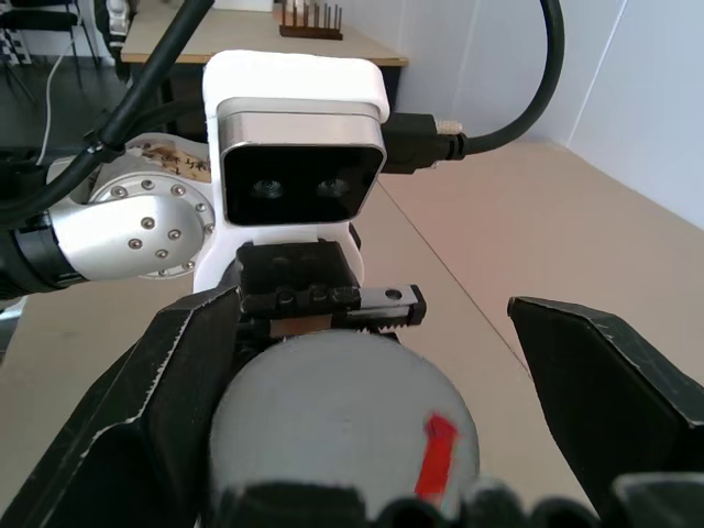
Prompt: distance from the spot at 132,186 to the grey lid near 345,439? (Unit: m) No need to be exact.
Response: approx. 0.16 m

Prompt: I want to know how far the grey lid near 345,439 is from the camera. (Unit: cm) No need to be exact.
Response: approx. 7 cm

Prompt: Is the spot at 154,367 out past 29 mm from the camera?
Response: yes

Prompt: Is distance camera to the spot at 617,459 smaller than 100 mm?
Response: yes

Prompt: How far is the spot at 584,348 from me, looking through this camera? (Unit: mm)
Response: approx. 75 mm

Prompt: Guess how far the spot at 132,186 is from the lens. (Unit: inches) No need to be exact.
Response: approx. 7 in

